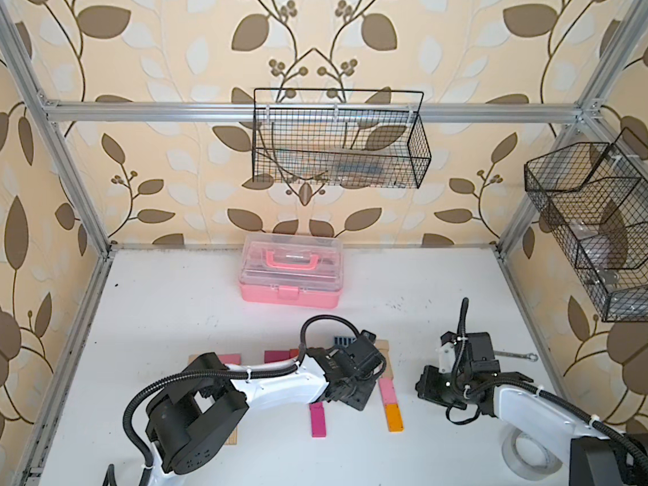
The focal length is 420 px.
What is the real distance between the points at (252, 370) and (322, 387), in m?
0.126
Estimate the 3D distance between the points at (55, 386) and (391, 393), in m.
0.791
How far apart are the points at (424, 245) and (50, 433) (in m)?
1.086
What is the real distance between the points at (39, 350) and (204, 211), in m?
0.535
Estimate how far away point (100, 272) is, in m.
1.241
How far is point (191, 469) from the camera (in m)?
0.525
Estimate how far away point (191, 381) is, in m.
0.525
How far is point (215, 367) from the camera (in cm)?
53.0
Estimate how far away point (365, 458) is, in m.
0.854
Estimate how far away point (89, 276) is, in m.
1.222
